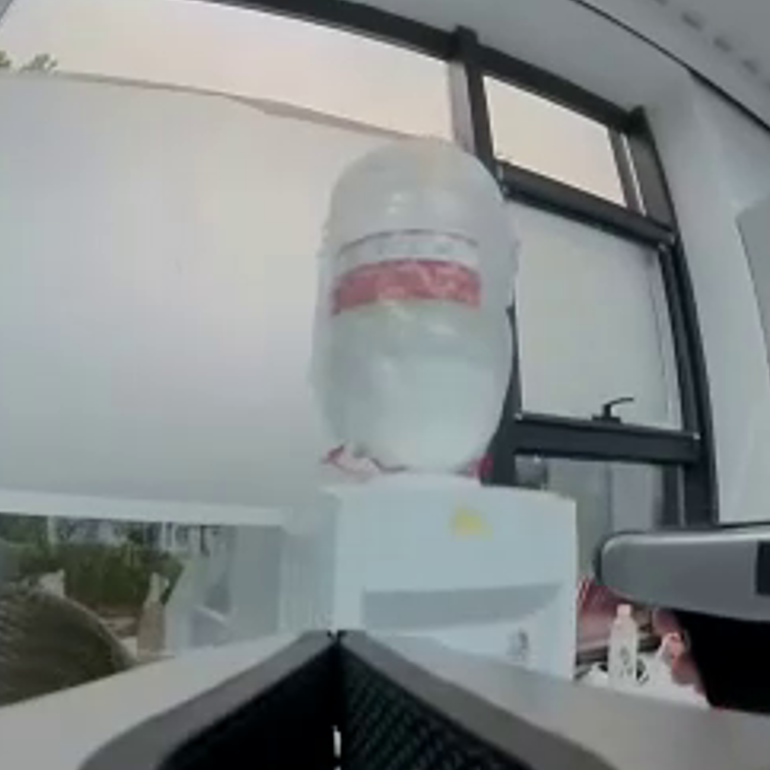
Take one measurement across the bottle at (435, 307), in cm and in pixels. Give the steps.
Physical size ≈ 24.6 cm
Opposite edges: (321, 304), (508, 310)
Apparent size = √((508 - 321)² + (310 - 304)²) = 187 px
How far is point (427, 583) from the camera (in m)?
0.435
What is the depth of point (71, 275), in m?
1.035
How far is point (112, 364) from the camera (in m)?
1.029
